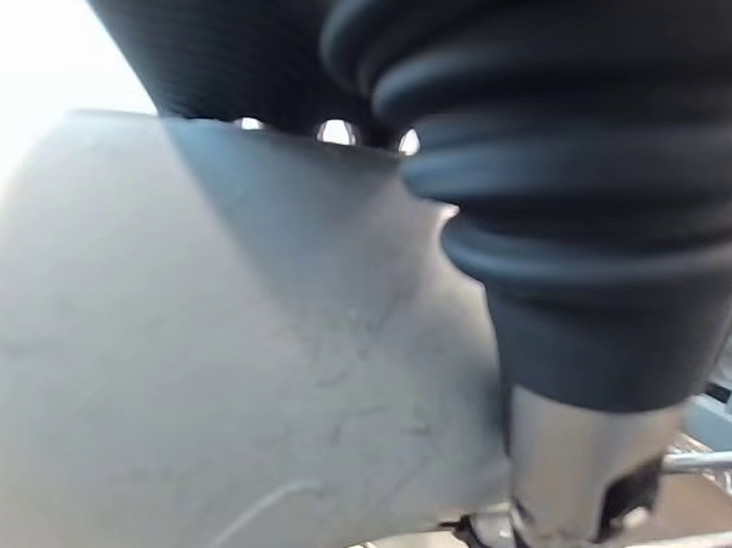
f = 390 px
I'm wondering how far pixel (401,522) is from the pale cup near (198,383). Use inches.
~1.9 in
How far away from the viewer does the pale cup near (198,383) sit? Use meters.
~0.071 m
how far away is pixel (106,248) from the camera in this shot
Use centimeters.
~7.6 cm
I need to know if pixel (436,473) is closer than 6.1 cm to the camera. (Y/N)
N
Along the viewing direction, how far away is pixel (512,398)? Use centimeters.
~7.2 cm
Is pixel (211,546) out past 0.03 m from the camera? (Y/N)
Y
